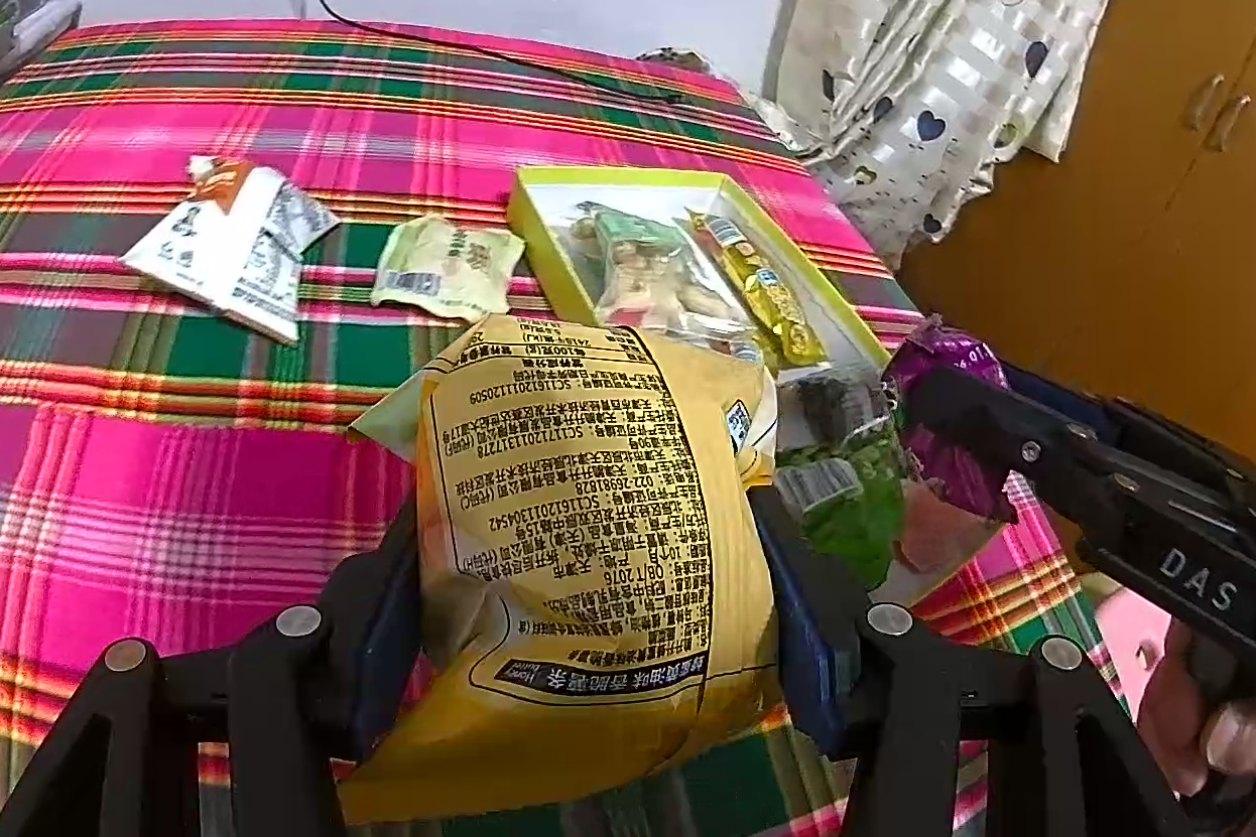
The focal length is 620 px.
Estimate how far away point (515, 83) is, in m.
0.503
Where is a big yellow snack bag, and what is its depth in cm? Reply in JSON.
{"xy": [599, 613], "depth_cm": 7.3}
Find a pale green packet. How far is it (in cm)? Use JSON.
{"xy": [442, 268], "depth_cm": 28.0}
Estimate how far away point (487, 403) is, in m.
0.090
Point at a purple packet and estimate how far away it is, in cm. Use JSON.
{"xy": [952, 472], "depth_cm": 14.9}
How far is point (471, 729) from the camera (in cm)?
6.7
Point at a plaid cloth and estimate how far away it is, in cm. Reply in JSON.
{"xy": [145, 467], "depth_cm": 18.7}
